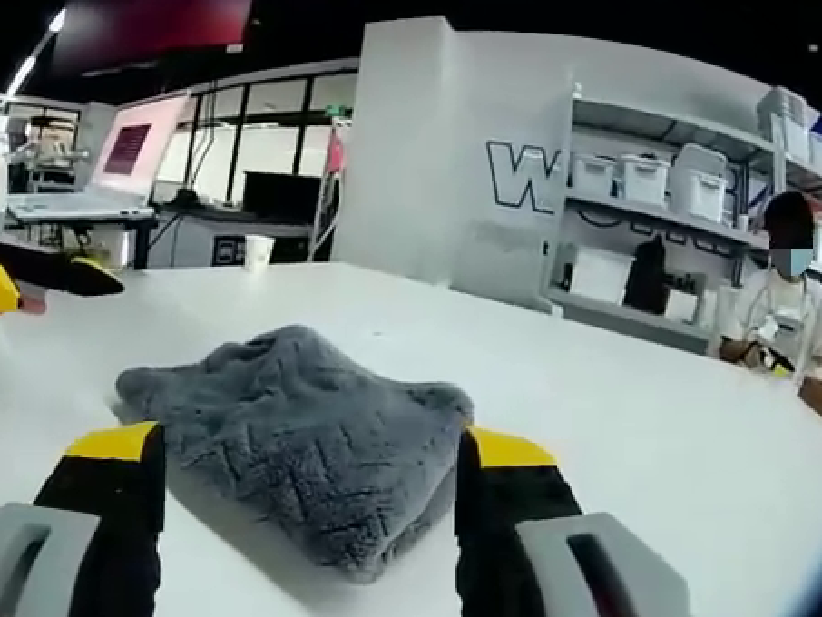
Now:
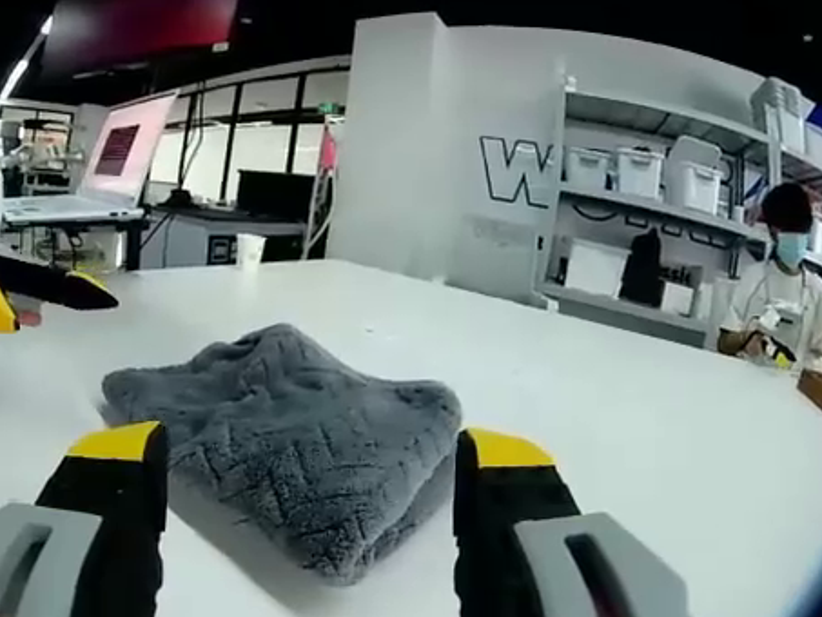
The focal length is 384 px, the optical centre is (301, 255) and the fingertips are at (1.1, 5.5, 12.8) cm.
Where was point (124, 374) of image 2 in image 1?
[137, 373]
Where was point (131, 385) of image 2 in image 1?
[146, 384]
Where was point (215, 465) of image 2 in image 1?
[234, 464]
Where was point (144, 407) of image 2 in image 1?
[160, 406]
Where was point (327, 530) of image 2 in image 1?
[349, 528]
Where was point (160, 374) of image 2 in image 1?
[174, 374]
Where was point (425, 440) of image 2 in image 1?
[441, 440]
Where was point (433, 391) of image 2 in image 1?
[447, 392]
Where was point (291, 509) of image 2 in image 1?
[312, 506]
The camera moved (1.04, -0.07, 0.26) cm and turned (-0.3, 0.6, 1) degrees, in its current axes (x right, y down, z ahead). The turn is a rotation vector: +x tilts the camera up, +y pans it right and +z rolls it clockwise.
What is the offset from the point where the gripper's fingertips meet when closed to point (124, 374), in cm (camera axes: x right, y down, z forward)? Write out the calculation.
Same point in image 1: (137, 373)
Lens distortion: too large to triangulate
Estimated depth ~ 27.9 cm
Right of the camera ~ -14.5 cm
Down from the camera ~ 9.7 cm
Offset = (right, down, depth) - fingertips = (-14.5, 9.7, 27.9) - (1.1, 5.5, 12.8) = (-15.6, 4.2, 15.1) cm
Is that point where the fingertips would close? no
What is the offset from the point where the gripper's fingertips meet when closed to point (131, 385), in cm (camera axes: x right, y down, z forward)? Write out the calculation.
Same point in image 1: (146, 384)
Lens distortion: too large to triangulate
Estimated depth ~ 26.4 cm
Right of the camera ~ -13.2 cm
Down from the camera ~ 10.1 cm
Offset = (right, down, depth) - fingertips = (-13.2, 10.1, 26.4) - (1.1, 5.5, 12.8) = (-14.3, 4.6, 13.6) cm
Is that point where the fingertips would close? no
